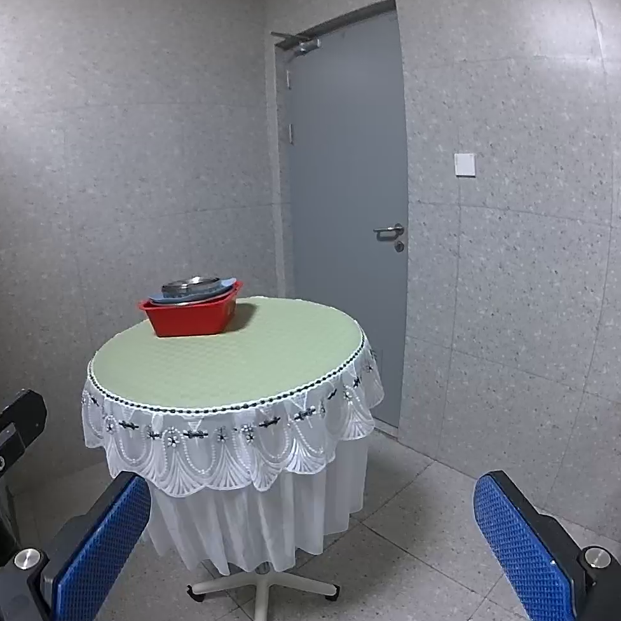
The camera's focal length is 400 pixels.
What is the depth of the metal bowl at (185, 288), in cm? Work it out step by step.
Real size ≈ 14.8 cm
Edge pixels: (162, 294), (220, 279)
Size in pixels = √((220 - 162)² + (294 - 279)²) = 60 px
Distance = focal length × real size / size in pixels = 400 × 14.8 / 60 = 98.7 cm
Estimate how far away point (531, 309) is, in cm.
133.6
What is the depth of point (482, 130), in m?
1.240
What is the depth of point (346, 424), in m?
0.740
